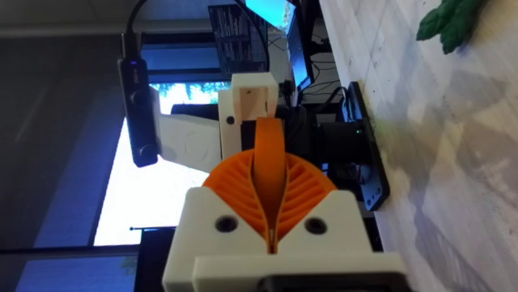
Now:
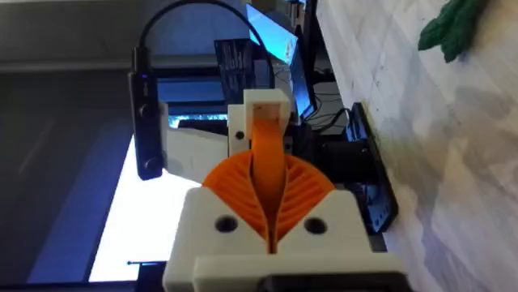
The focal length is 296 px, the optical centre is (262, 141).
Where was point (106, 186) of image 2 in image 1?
[104, 156]
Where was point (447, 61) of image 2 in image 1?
[445, 52]
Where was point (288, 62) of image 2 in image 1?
[285, 30]
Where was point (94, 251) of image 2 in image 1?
[97, 218]
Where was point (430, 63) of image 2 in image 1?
[428, 51]
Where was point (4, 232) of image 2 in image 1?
[7, 200]
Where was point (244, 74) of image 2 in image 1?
[240, 41]
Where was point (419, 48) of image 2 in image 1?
[418, 38]
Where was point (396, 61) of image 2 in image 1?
[394, 43]
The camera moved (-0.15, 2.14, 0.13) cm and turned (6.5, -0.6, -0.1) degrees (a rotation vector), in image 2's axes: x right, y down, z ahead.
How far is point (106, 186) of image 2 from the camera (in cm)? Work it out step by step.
In image 1: (104, 156)
Lens distortion: small
Without the rotation = (104, 156) rotated by (-6.5, 0.6, 0.1) degrees = (106, 190)
Disparity in y = 190 - 186 = 4 px, too small to triangulate
Depth by eye ~ 252.6 cm
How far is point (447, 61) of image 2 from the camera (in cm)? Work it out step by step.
In image 1: (445, 52)
Lens distortion: small
Without the rotation = (445, 52) rotated by (-6.5, 0.6, 0.1) degrees = (444, 87)
Disparity in y = 87 - 61 = 26 px
Pixels from centre = 87 - 141 = -54 px
Depth = (focal length * move down - pixels from centre * move ahead) / disparity = (296 * 2.14 - (-54) * 0.13) / 26 = (633.44 - (-7.02)) / 26 = 640.46 / 26 = 24.6 cm
